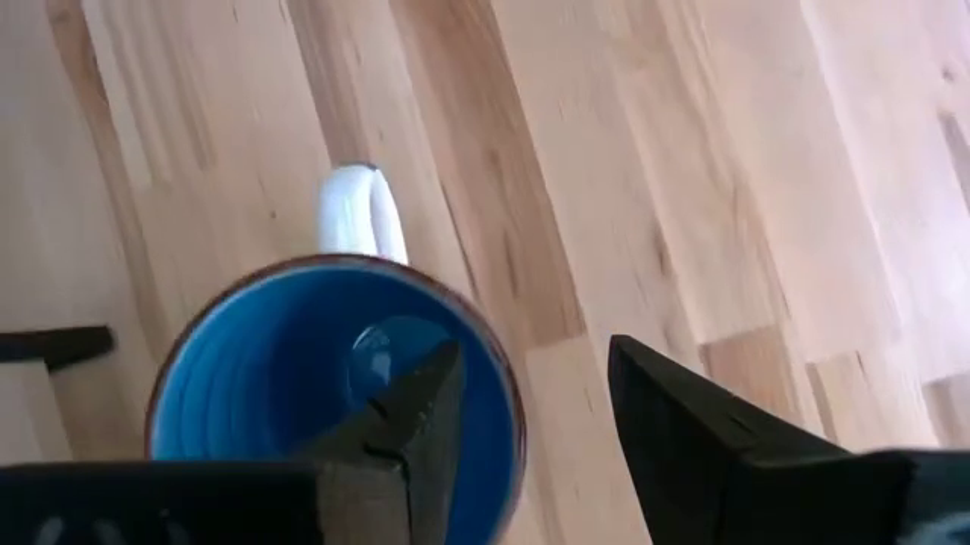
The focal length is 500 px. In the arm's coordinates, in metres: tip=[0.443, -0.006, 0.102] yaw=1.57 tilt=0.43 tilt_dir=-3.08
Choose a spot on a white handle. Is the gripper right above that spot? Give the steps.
White handle: pixel (349, 212)
Where the gripper would land: (525, 333)
Error right in the picture ≈ -0.051 m
Error up in the picture ≈ 0.037 m
Picture right, in the arm's axes = (cos(yaw), sin(yaw)) = (cos(1.57), sin(1.57)) = (0.001, 1.000)
Picture up, in the arm's axes = (-sin(yaw), cos(yaw)) = (-1.000, 0.001)
Move = error right × picture right + error up × picture up = -0.051 × (0.001, 1.000) + 0.037 × (-1.000, 0.001) = (-0.037, -0.051) m
New position = tip + move = (0.443, -0.006) + (-0.037, -0.051) = (0.406, -0.057) m
Distance to move = √((-0.037)² + (-0.051)²) = 0.063 m
Lined up (within 0.02 m)? 0.063 ≥ 0.02, so no
